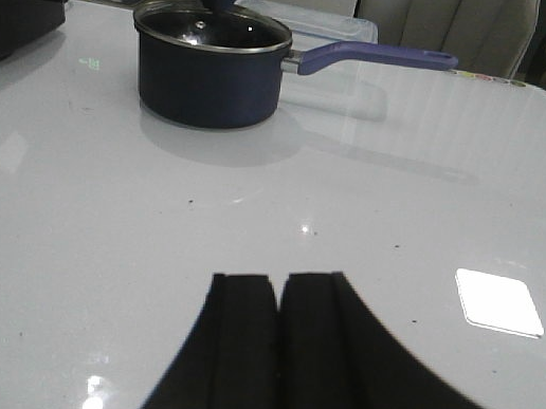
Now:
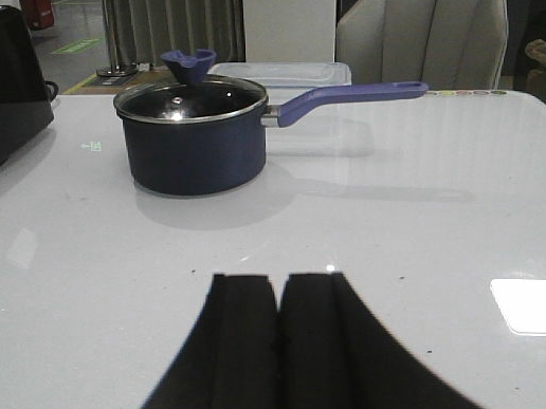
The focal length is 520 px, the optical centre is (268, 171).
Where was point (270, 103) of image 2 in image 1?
[293, 47]
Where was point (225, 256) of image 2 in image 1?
[224, 193]
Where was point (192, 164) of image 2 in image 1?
[203, 94]
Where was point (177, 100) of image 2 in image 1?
[200, 25]
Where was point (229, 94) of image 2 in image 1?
[252, 29]
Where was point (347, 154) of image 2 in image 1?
[359, 116]
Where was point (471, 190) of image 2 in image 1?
[476, 174]
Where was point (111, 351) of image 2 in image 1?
[98, 264]
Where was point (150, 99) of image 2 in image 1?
[172, 18]
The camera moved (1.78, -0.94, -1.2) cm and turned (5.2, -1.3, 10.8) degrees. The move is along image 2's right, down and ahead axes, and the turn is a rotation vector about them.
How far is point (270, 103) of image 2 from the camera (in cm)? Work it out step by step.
Same point in image 1: (293, 47)
Lens distortion: small
Without the rotation = (293, 47) rotated by (-5.2, 1.3, -10.8) degrees = (285, 92)
Parallax in x = 285 − 270 = 15 px
Pixels from centre = 285 − 268 = 17 px
Depth = (focal length × move right − pixels from centre × move ahead) ÷ parallax = (520 × 1.78 − 17 × (-1.2)) ÷ 15 = (925.6 − (-20.4)) ÷ 15 = 946 ÷ 15 = 63.1 cm
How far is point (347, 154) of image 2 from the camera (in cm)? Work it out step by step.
Same point in image 1: (359, 116)
Lens distortion: small
Without the rotation = (359, 116) rotated by (-5.2, 1.3, -10.8) degrees = (363, 146)
Parallax in x = 363 − 347 = 16 px
Pixels from centre = 363 − 268 = 95 px
Depth = (focal length × move right − pixels from centre × move ahead) ÷ parallax = (520 × 1.78 − 95 × (-1.2)) ÷ 16 = (925.6 − (-114)) ÷ 16 = 1039.6 ÷ 16 = 65.0 cm
